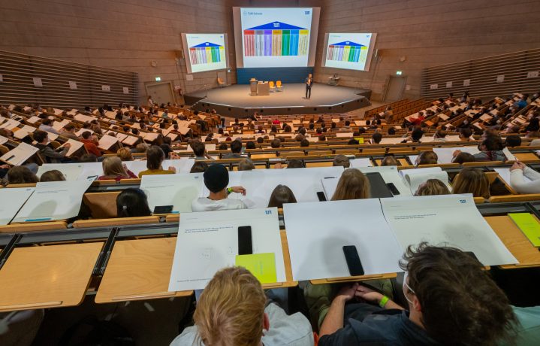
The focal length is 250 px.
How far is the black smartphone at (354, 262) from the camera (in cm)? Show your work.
Opposite edges: (348, 245), (358, 276)
Actual span across the view ≈ 18.9 cm
Apparent span = √((358 - 348)² + (276 - 245)²) = 33 px
Distance = focal length · actual span / apparent span = 250 · 18.9 / 33 = 143.2 cm
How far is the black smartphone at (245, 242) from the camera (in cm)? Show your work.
Opposite edges: (244, 225), (245, 254)
Actual span across the view ≈ 18.3 cm
Apparent span = √((245 - 244)² + (254 - 225)²) = 29 px
Distance = focal length · actual span / apparent span = 250 · 18.3 / 29 = 157.8 cm
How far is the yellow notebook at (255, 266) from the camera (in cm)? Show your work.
Opposite edges: (235, 264), (276, 264)
Actual span across the view ≈ 24.2 cm
Apparent span = 276 - 235 = 41 px
Distance = focal length · actual span / apparent span = 250 · 24.2 / 41 = 147.6 cm
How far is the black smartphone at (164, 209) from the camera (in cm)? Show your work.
Opposite edges: (153, 210), (172, 209)
Actual span across the view ≈ 18.1 cm
Apparent span = √((172 - 153)² + (210 - 209)²) = 19 px
Distance = focal length · actual span / apparent span = 250 · 18.1 / 19 = 238.2 cm
